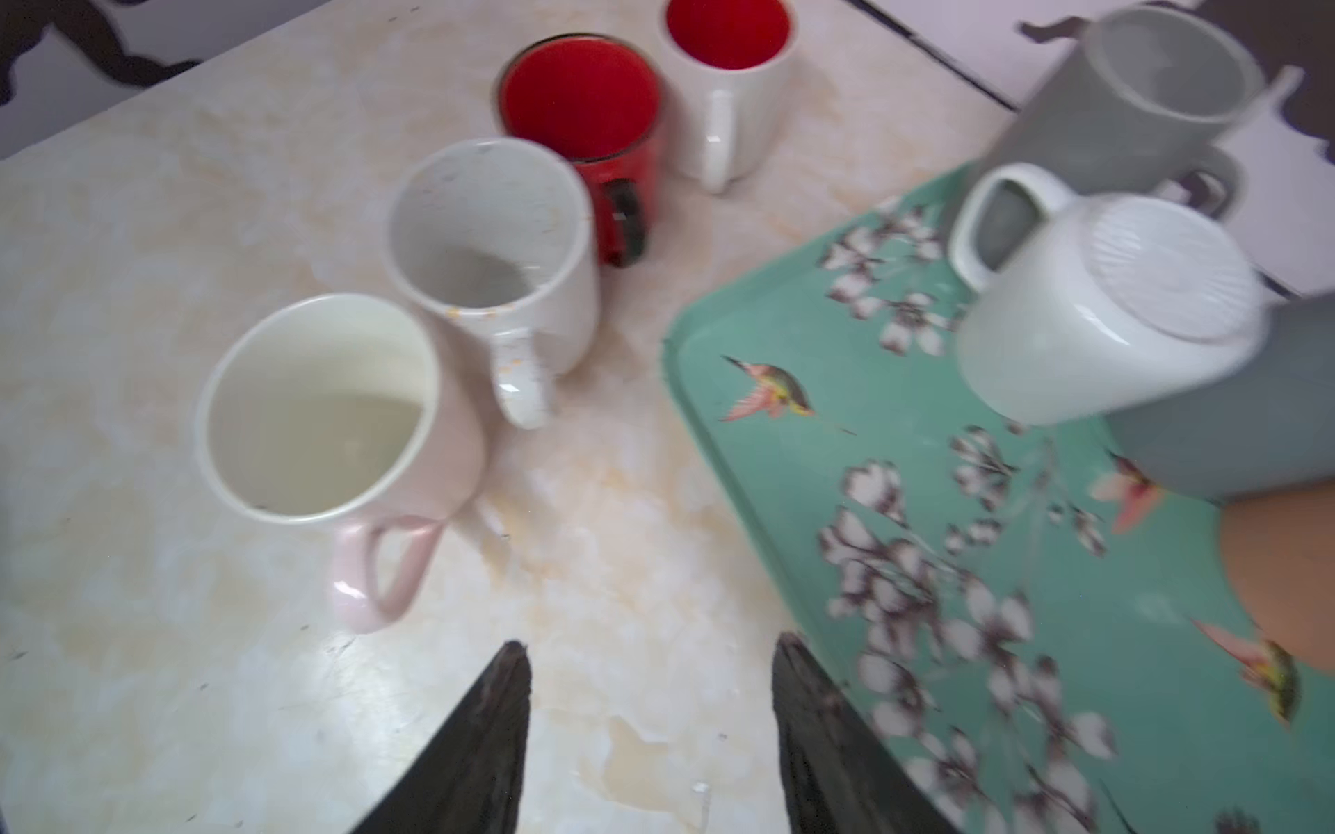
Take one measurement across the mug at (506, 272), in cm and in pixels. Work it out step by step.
Real span ≈ 7.7 cm
Edge pixels: (448, 322), (590, 203)
Span in pixels = √((590 − 448)² + (322 − 203)²) = 185 px
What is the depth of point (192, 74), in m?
0.360
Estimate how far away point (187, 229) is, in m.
0.312
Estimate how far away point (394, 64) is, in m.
0.370
